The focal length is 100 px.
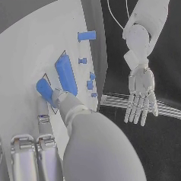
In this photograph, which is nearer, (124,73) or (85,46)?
(85,46)

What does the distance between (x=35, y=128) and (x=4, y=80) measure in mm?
68

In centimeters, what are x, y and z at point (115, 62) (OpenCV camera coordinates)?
(23.0, -20.3, 92.6)

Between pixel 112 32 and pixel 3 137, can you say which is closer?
pixel 3 137

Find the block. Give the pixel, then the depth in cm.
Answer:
[66, 73], 15.7 cm

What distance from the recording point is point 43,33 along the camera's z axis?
14.2 centimetres

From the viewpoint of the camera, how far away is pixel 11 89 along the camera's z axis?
91 mm

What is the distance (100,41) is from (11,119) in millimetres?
562

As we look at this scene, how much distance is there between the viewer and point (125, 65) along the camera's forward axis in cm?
91.9

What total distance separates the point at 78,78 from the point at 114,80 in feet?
2.704

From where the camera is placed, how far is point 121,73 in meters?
0.972

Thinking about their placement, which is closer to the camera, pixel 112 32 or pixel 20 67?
pixel 20 67

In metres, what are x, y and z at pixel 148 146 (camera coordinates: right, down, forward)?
(0.545, 0.365, 0.804)

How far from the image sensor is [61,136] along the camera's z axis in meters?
0.190

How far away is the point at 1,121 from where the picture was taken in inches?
3.02

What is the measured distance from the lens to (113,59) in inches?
35.87

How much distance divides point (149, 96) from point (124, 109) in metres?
0.760

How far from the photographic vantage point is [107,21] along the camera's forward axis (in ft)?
2.464
